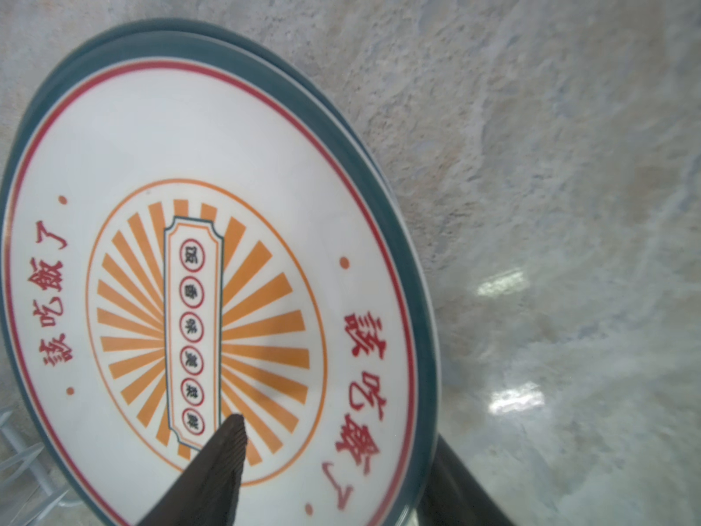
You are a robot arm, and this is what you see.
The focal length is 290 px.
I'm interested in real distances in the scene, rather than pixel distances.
distance from the spot at (x=450, y=66) to the spot at (x=214, y=490) is roughly 0.124m
The spot at (x=643, y=195) sits 0.086m from the camera.
Seen from the camera, the spot at (x=484, y=303) lies at a depth of 0.100m.
Of the spot at (x=214, y=490) and the spot at (x=136, y=275), the more distant from the viewpoint is the spot at (x=136, y=275).
Taking depth into account, the spot at (x=643, y=195) and the spot at (x=581, y=197) are 0.014m apart.
